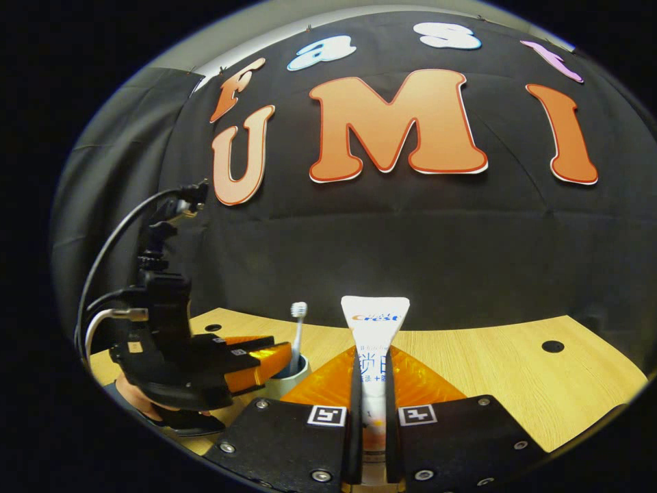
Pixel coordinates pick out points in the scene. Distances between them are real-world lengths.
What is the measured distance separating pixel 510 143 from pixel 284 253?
562mm

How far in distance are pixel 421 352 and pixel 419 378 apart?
30.3 cm

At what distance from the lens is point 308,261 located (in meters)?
0.495

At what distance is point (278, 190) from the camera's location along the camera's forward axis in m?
0.503

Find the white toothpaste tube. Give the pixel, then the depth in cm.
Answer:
[374, 321], 14.6 cm

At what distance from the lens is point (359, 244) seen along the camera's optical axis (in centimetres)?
43.6

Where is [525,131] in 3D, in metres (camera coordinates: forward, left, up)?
(0.232, -0.358, 0.266)

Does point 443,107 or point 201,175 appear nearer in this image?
point 443,107

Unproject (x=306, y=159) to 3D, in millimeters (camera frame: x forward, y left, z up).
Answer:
(456, 55, 220)

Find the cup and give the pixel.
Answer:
(289, 381)

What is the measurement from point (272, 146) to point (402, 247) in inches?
16.52

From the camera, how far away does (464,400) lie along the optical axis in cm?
5.2

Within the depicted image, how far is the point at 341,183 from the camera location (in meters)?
0.431

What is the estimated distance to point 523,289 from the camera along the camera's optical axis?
30.3cm

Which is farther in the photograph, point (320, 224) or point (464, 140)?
point (320, 224)

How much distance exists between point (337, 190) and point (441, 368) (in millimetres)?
425

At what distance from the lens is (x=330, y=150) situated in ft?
1.396

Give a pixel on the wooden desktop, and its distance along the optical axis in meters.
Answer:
(512,383), 0.170 meters

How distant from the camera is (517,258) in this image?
30.1 centimetres

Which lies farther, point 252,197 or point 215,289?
point 215,289
